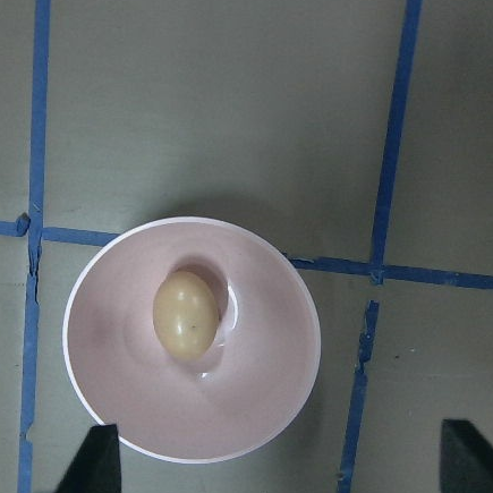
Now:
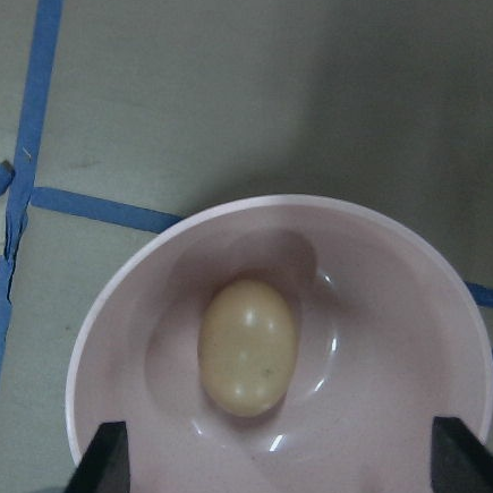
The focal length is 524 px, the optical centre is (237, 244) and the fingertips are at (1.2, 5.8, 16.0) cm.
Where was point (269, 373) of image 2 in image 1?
[194, 328]
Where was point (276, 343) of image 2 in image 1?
[198, 309]
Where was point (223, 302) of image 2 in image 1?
[165, 287]
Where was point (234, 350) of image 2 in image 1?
[172, 316]
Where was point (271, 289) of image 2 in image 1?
[195, 276]
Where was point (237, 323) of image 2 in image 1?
[173, 299]
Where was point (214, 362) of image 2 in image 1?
[160, 325]
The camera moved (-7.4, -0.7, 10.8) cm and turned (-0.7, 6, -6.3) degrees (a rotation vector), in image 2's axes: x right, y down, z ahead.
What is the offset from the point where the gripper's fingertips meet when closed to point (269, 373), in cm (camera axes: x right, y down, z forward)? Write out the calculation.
In image 1: (194, 328)
Lens distortion: small
With the camera's turn undone = (194, 328) rotated by (0.7, -6, 6.3) degrees = (130, 314)
Disparity in x = 130 - 269 = -139 px
Pixels from centre = 130 - 237 = -107 px
Depth = (focal length * move right - pixels from centre * move ahead) / disparity = (524 * (-7.4) - (-107) * 10.8) / (-139) = (-3877.6 - (-1155.6)) / (-139) = -2722 / (-139) = 19.6 cm
Right of the camera = (x - centre x) * depth / focal length = (269 - 237) * 19.6 / 524 = 1.2 cm
Down from the camera = (y - centre y) * depth / focal length = (373 - 244) * 19.6 / 524 = 4.8 cm
From the fingertips = (right, down, depth) - fingertips = (1.2, 4.8, 19.6) - (1.2, 5.8, 16.0) = (0.0, -1.0, 3.6) cm
Between the fingers? no
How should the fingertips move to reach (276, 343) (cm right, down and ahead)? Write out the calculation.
In image 1: (198, 309)
Lens distortion: small
With the camera's turn undone = (198, 309) rotated by (0.7, -6, 6.3) degrees = (136, 296)
Disparity in x = 136 - 276 = -140 px
Pixels from centre = 136 - 237 = -101 px
Depth = (focal length * move right - pixels from centre * move ahead) / disparity = (524 * (-7.4) - (-101) * 10.8) / (-140) = (-3877.6 - (-1090.8)) / (-140) = -2786.8 / (-140) = 19.9 cm
Right of the camera = (x - centre x) * depth / focal length = (276 - 237) * 19.9 / 524 = 1.5 cm
Down from the camera = (y - centre y) * depth / focal length = (343 - 244) * 19.9 / 524 = 3.8 cm
From the fingertips = (right, down, depth) - fingertips = (1.5, 3.8, 19.9) - (1.2, 5.8, 16.0) = (0.3, -2.0, 3.9) cm
Between the fingers? no
